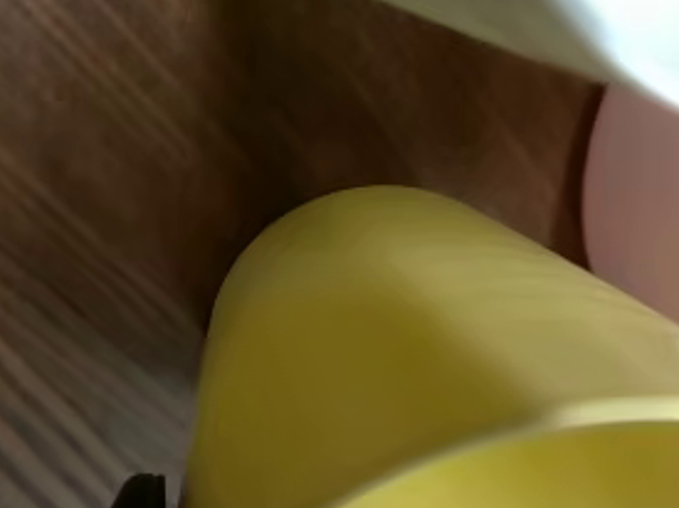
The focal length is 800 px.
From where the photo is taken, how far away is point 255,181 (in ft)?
0.457

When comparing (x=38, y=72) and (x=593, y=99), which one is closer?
(x=38, y=72)

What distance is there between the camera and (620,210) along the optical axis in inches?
6.33

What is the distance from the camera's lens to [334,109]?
14.1 cm

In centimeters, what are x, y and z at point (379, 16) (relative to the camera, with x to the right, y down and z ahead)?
(0.6, -4.1, 13.9)

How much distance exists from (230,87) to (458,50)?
1.66 inches

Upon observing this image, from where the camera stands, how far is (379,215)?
135 mm

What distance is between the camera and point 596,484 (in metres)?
0.131

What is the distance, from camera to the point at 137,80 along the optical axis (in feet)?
0.411

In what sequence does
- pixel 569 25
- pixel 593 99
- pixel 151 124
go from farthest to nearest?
pixel 593 99 > pixel 151 124 > pixel 569 25

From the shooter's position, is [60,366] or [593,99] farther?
[593,99]

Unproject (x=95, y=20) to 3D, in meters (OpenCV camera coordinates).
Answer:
(-0.038, -0.036, 0.120)

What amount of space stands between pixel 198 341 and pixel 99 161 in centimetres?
3.8

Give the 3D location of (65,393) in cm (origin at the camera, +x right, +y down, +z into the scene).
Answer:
(-4.9, 2.5, 13.8)

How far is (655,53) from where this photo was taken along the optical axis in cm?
6.1

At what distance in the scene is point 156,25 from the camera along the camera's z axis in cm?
12.4

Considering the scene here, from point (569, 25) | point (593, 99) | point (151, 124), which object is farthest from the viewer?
point (593, 99)

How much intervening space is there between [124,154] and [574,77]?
8.5 cm

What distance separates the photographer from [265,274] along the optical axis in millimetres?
126

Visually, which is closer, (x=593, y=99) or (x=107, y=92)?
(x=107, y=92)

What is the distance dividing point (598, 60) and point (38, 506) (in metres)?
0.127

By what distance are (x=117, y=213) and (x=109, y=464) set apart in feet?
0.161
